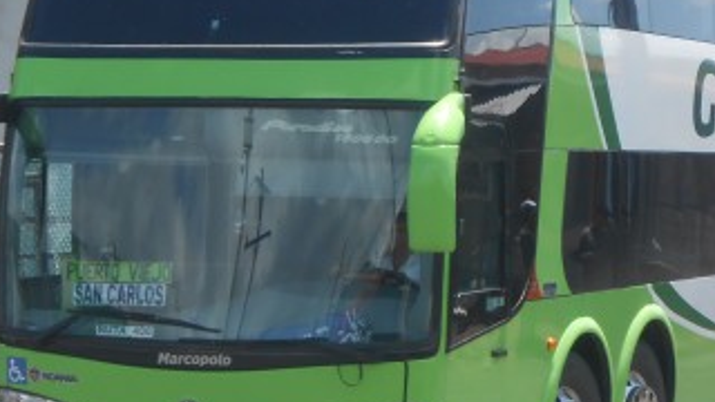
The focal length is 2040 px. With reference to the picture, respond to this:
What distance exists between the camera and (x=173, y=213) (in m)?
10.3

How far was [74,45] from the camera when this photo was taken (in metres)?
10.7

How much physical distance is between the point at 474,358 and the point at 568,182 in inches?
66.3

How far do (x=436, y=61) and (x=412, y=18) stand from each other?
0.28 metres

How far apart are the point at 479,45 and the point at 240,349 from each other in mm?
1981

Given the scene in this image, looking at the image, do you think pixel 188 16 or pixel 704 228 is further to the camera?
pixel 704 228

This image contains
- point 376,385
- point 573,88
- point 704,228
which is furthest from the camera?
point 704,228

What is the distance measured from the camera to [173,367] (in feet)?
33.3

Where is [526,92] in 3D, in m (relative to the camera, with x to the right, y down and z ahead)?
(0.92, -0.59, 11.08)

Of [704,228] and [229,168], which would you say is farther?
[704,228]

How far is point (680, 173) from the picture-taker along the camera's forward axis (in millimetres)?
13550

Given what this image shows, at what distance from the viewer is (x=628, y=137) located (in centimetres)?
1261

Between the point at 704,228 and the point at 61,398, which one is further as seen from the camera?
the point at 704,228

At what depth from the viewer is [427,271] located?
993cm

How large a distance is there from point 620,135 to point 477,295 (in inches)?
96.3

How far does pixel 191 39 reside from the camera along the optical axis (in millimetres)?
10494

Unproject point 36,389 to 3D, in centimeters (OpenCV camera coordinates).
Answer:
(-164, 96, 1051)

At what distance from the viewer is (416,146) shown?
9300 mm

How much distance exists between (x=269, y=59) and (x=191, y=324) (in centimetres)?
139

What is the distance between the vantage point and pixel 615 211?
12422mm

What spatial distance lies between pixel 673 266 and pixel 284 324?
13.9ft

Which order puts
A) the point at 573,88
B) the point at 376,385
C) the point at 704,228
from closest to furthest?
the point at 376,385 → the point at 573,88 → the point at 704,228

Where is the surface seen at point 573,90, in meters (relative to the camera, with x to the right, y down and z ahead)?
(1.24, -0.64, 11.76)
